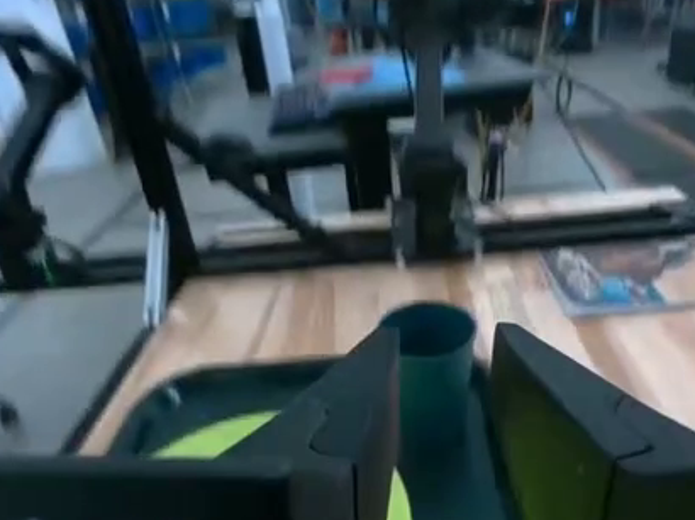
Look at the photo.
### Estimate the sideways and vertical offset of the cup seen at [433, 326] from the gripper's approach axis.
right: 2.4 cm / down: 17.0 cm

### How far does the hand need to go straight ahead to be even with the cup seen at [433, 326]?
33.6 cm

